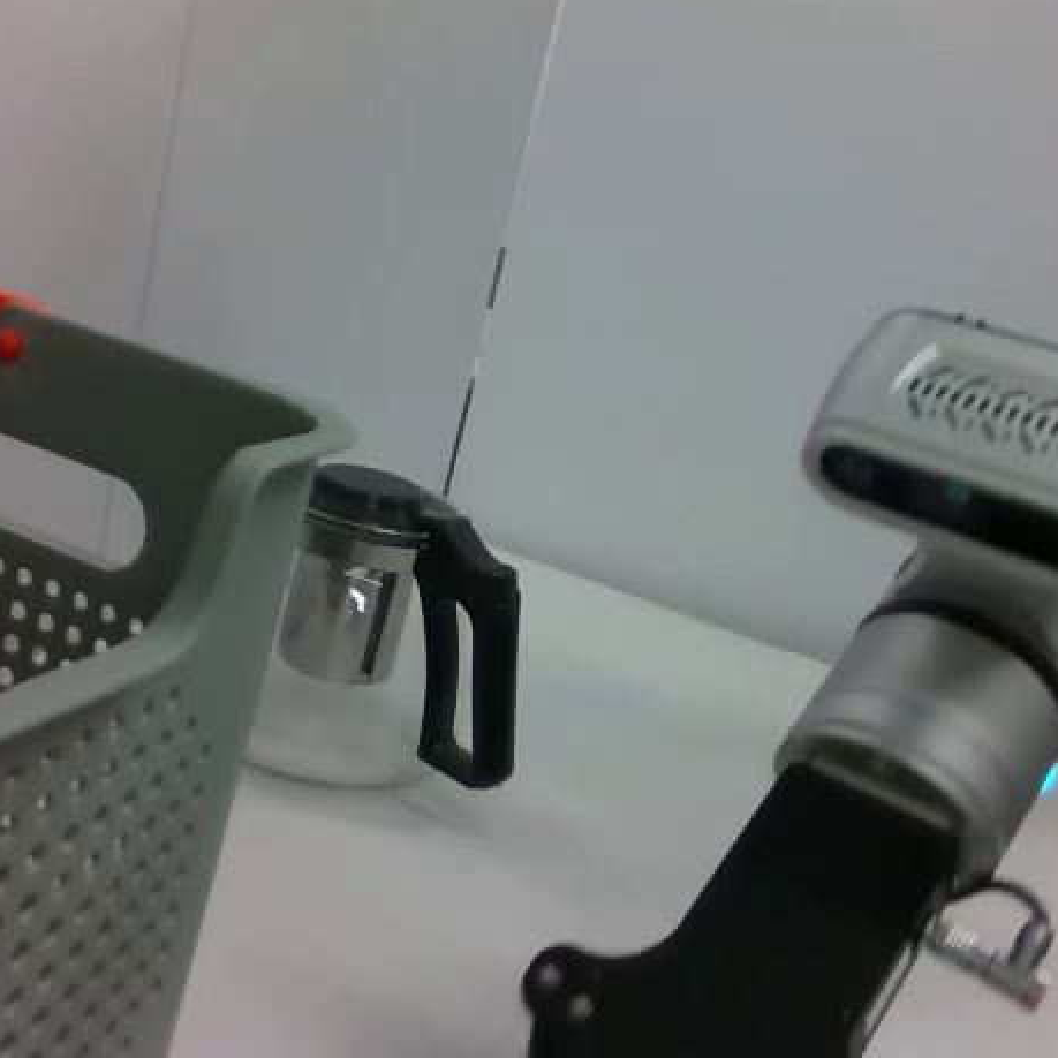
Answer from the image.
[INFO] the black handle located at [459, 572] estimated length: 108 millimeters
